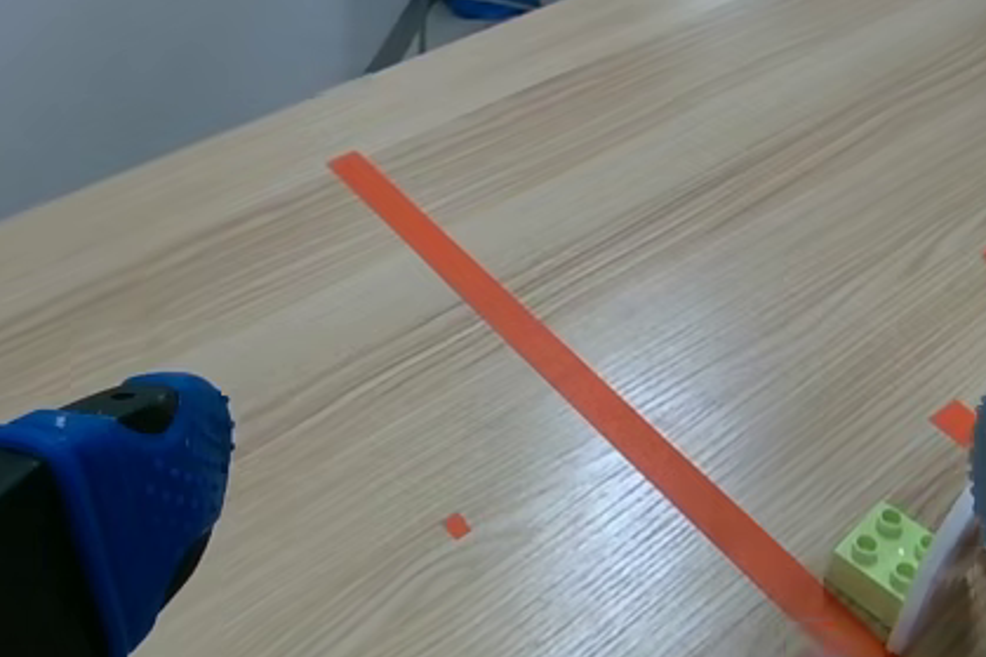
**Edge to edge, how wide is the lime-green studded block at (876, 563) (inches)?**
I'd estimate 1.0 inches.

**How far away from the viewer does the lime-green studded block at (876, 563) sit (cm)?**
32.7 centimeters or so.

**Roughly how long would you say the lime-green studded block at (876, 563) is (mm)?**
That's around 37 millimeters.

